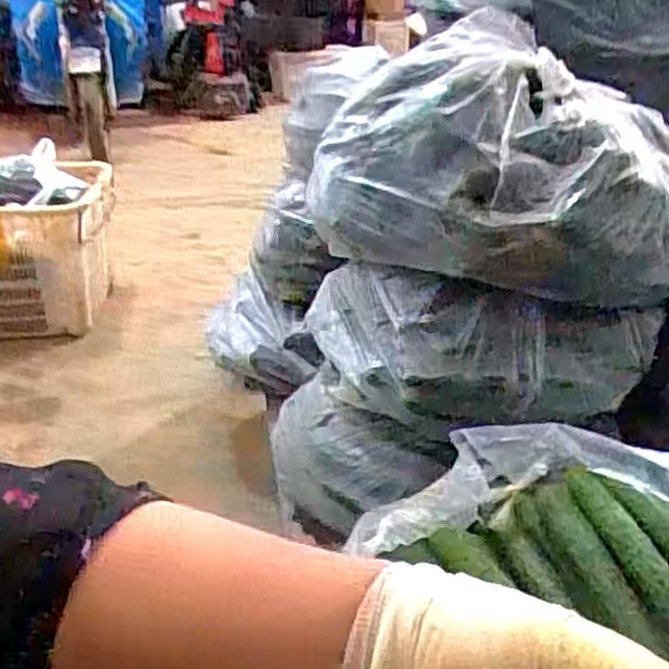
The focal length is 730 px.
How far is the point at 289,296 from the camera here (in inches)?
51.50

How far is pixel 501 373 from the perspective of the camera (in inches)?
33.48

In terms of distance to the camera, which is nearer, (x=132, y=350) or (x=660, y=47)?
(x=660, y=47)

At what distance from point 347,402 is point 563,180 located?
391 mm

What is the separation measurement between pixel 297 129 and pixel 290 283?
0.263 meters

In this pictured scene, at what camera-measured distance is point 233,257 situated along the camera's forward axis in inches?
84.79

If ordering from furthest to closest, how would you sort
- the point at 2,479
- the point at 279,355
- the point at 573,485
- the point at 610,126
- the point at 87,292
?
the point at 87,292 > the point at 279,355 > the point at 610,126 > the point at 573,485 > the point at 2,479

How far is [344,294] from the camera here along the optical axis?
1.013 m

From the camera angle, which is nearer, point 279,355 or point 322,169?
point 322,169

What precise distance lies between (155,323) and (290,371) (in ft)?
2.823

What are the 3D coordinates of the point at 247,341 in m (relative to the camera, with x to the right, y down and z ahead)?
(-0.157, 0.012, 1.329)

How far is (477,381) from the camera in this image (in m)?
0.859

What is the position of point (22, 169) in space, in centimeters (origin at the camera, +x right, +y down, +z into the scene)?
(-76.9, -40.7, 184.3)

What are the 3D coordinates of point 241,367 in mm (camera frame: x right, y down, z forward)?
(-172, 61, 1365)

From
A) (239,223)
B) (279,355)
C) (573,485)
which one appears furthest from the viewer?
(239,223)

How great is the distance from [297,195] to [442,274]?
0.402 m

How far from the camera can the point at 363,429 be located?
960 millimetres

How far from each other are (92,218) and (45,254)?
13.8cm

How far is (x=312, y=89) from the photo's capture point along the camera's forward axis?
123.4 cm

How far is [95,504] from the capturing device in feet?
0.996

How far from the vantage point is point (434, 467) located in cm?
91.5

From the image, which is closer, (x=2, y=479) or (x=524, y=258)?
(x=2, y=479)

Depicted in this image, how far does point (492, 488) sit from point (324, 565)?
0.529 metres
